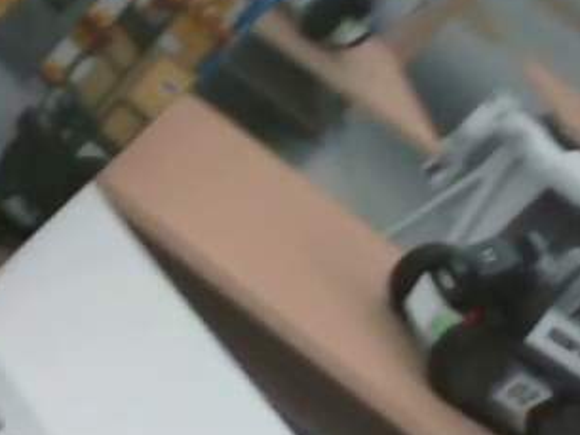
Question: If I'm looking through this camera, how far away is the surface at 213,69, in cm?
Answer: approx. 35 cm

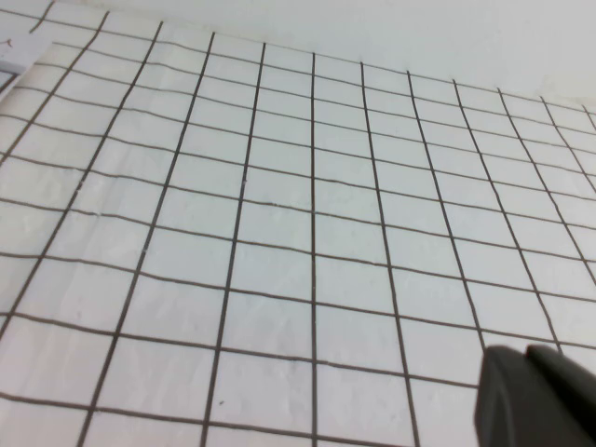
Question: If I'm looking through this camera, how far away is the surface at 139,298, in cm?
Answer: approx. 30 cm

